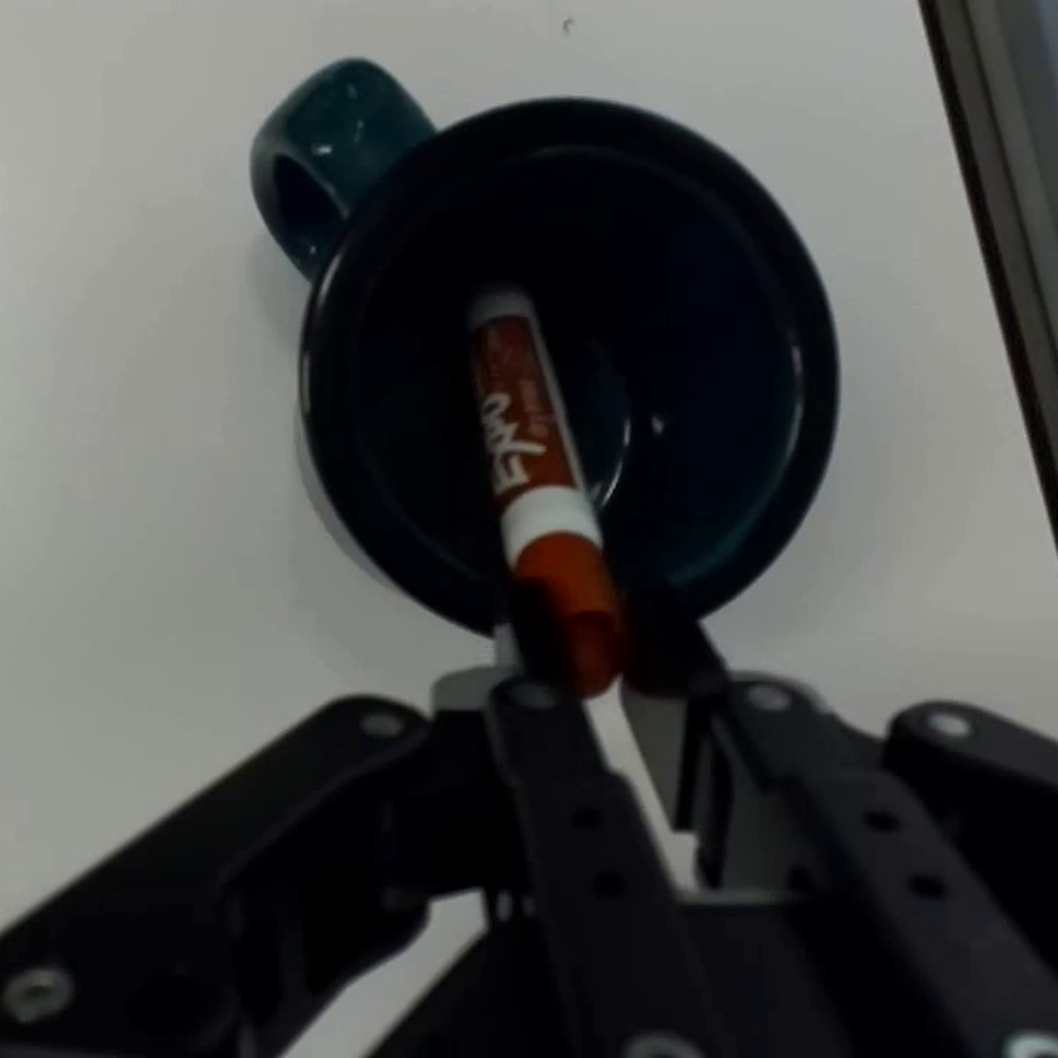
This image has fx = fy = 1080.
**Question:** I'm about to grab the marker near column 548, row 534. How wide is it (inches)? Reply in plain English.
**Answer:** The estimated width of the marker near column 548, row 534 is 0.7 inches.

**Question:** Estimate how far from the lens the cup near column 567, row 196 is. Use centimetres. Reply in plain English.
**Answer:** The distance between the lens and the cup near column 567, row 196 is 21.8 centimetres.

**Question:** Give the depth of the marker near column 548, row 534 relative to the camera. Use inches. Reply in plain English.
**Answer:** The marker near column 548, row 534 lies at roughly 7.6 inches from the camera.

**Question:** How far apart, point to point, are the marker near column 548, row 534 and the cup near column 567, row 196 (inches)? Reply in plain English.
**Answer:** The direct distance between the marker near column 548, row 534 and the cup near column 567, row 196 works out to 2.9 inches.

